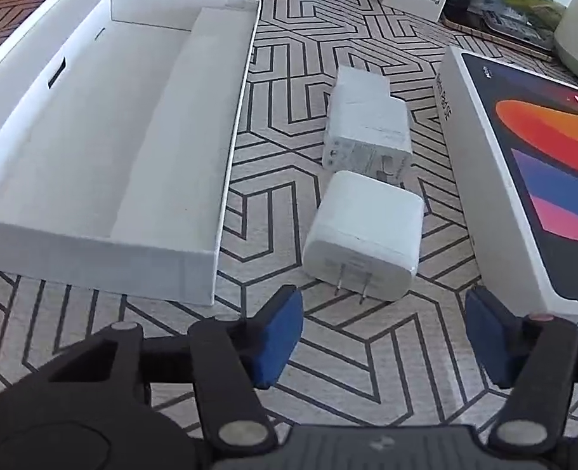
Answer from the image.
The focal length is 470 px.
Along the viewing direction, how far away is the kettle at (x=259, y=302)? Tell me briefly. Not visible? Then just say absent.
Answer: absent
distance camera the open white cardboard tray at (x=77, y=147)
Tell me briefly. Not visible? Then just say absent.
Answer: Somewhere near 259 millimetres.
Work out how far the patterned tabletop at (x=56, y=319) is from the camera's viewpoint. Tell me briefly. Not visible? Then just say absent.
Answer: Somewhere near 193 millimetres.
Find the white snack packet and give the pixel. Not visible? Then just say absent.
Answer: absent
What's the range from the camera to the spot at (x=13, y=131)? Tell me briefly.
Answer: Estimated at 233 millimetres.
